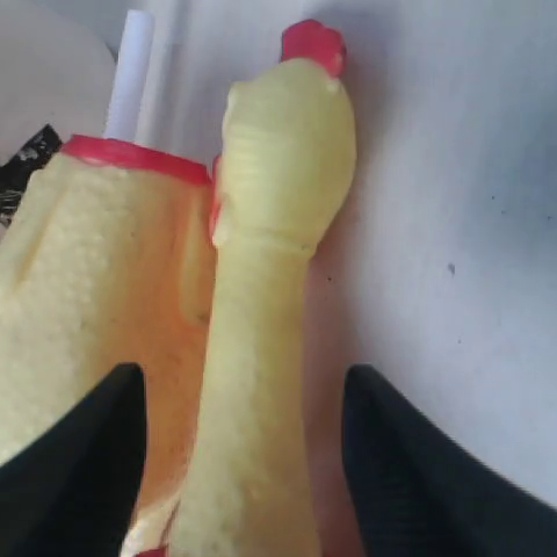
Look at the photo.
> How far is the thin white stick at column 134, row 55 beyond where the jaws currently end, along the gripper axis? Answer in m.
Around 0.136 meters forward.
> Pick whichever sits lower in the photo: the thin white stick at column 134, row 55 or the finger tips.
The finger tips are lower in the photo.
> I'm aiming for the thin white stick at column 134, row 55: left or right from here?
Left, judging by the image.
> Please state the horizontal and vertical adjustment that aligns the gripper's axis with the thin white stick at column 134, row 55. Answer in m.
It's 0.043 meters left and 0.065 meters up.
